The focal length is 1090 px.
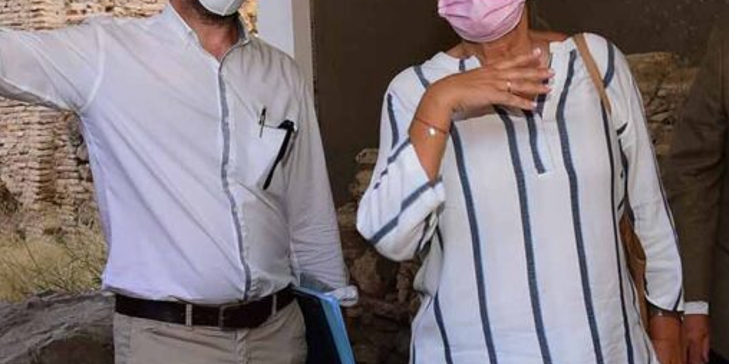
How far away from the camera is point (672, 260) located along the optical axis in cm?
203

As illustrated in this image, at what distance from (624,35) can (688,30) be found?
1.29 ft

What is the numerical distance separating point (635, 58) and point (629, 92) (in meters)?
3.03

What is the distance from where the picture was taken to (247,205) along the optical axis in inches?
91.4

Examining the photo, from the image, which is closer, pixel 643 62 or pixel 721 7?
pixel 643 62

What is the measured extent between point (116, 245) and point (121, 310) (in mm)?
137

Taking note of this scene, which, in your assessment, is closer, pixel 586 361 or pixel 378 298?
pixel 586 361

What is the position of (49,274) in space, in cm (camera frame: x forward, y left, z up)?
(851, 246, -72)

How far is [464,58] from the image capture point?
2.04 meters

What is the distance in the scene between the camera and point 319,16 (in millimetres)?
5660

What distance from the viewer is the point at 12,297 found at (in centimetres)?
829

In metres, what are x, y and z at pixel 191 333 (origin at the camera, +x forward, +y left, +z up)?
(2.24, 0.36, -0.31)

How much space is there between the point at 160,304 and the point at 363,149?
147 inches

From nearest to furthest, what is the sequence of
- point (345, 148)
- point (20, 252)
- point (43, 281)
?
point (345, 148) → point (43, 281) → point (20, 252)

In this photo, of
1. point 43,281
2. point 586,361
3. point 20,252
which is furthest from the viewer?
point 20,252

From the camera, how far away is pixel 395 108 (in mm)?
2015

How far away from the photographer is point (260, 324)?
2.35 metres

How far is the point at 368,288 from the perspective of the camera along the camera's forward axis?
535 centimetres

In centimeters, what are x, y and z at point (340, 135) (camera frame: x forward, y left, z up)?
(584, 13, 25)

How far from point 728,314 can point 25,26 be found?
1039cm

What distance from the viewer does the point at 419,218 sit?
1775 millimetres

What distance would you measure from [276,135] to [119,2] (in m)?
10.6

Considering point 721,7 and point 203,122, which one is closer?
point 203,122
